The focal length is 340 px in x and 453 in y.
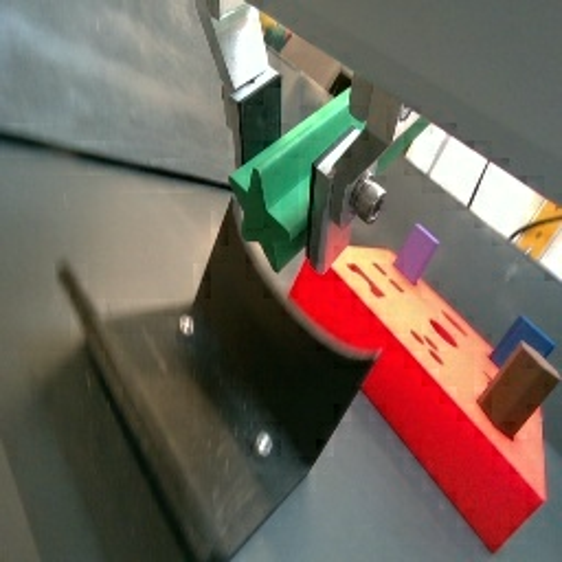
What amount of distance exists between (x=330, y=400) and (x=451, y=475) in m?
0.143

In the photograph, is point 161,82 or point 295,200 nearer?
point 295,200

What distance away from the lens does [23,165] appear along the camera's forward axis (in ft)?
0.860

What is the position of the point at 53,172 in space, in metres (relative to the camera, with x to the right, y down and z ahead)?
(-0.181, -0.067, 0.278)

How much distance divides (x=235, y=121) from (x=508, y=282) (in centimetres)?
52.0

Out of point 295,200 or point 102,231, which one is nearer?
point 295,200

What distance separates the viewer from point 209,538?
5.66 inches

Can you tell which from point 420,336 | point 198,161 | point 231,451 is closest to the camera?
point 231,451

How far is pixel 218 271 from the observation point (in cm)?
23.5

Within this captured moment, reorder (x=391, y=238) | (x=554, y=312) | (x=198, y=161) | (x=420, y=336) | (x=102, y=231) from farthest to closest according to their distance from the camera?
(x=391, y=238), (x=554, y=312), (x=198, y=161), (x=420, y=336), (x=102, y=231)

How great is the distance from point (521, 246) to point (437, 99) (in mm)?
603

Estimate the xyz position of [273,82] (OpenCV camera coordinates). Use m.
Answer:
(-0.001, -0.059, 0.134)

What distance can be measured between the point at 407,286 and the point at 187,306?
28.3cm

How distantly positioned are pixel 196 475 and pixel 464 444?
20.7 centimetres

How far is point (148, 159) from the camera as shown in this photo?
0.368m

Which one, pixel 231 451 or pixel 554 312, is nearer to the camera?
pixel 231 451

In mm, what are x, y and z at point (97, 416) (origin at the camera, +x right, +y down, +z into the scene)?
(-84, 48, 162)

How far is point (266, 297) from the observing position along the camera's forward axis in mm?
212

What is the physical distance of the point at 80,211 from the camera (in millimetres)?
262

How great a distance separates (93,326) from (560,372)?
57.3 centimetres

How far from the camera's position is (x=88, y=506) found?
13.6 centimetres

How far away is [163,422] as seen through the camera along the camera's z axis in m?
0.170

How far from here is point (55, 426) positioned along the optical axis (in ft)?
0.488
